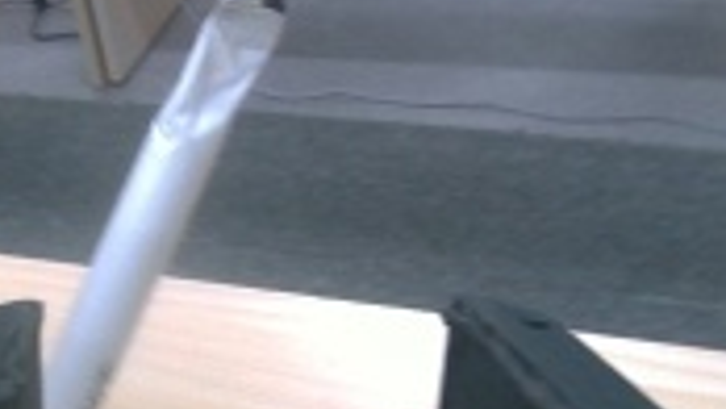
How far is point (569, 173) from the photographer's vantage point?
1577mm

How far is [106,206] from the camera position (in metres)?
1.581

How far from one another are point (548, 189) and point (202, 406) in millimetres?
1229

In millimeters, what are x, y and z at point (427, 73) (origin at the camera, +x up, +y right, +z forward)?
(248, 113, 1837)

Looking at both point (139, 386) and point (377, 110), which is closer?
point (139, 386)

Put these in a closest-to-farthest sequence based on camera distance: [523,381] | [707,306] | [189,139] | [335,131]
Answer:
[523,381] → [189,139] → [707,306] → [335,131]

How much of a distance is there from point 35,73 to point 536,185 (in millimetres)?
1114

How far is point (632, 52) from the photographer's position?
186.1 centimetres

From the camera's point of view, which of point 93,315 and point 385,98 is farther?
point 385,98

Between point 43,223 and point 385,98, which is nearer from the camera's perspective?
point 43,223

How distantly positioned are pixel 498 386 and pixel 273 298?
338 millimetres

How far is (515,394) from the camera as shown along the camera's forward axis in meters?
0.080

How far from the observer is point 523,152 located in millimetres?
1622

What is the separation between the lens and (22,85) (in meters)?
1.931

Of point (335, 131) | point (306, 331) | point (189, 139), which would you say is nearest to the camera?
point (189, 139)

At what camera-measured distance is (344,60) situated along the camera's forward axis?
189.6 centimetres

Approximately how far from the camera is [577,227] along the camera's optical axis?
146.6 cm

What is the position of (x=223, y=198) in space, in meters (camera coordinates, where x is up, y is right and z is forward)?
(0.012, -0.237, 1.538)

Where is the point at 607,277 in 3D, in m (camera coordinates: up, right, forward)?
(-0.108, 0.336, 1.386)

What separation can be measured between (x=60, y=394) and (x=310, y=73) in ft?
5.716

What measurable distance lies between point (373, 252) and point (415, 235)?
0.248ft

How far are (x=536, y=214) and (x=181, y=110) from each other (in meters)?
1.390

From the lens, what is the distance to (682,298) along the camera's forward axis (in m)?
1.352
